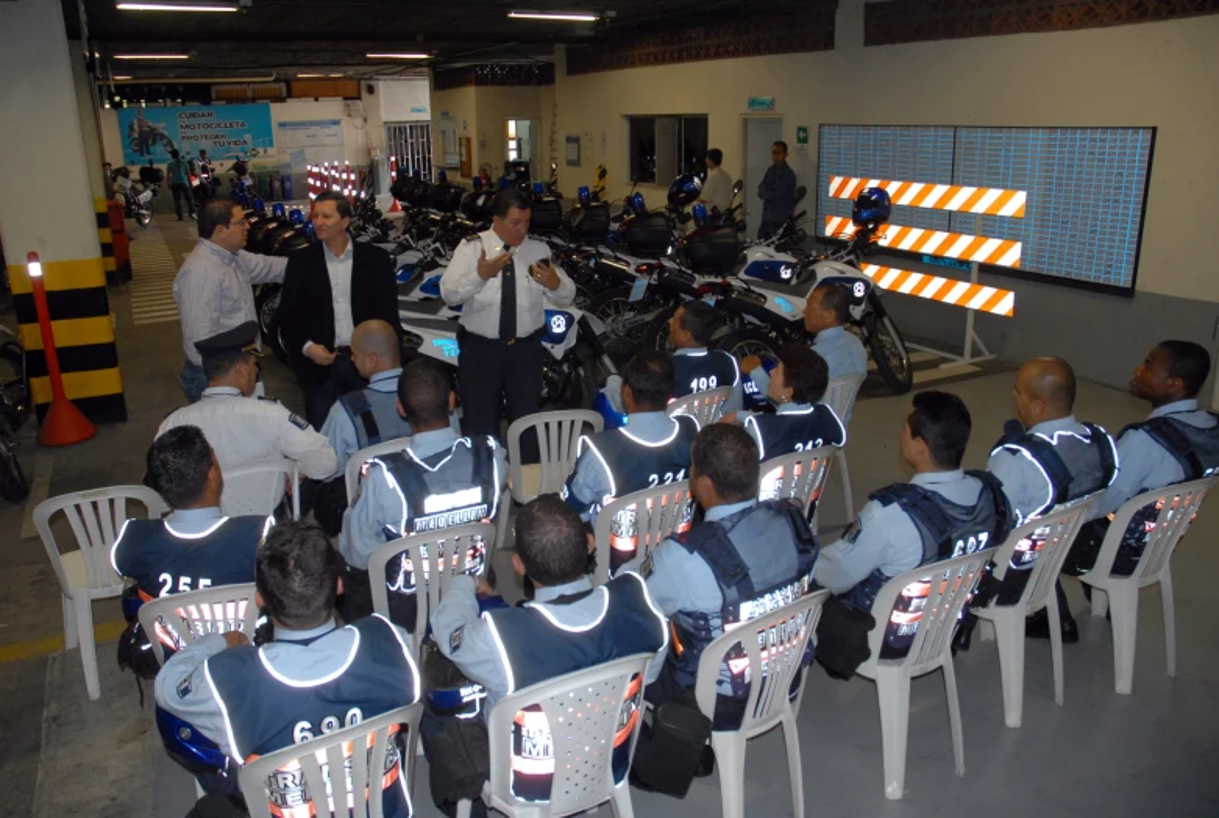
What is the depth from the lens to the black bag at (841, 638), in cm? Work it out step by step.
Edges: (839, 597), (839, 679)
True size parallel to the image plane: about 21.9 cm
Apparent size = 679 - 597 = 82 px
Focal length: about 950 px
Depth = focal length * true size / apparent size = 950 * 21.9 / 82 = 253.7 cm
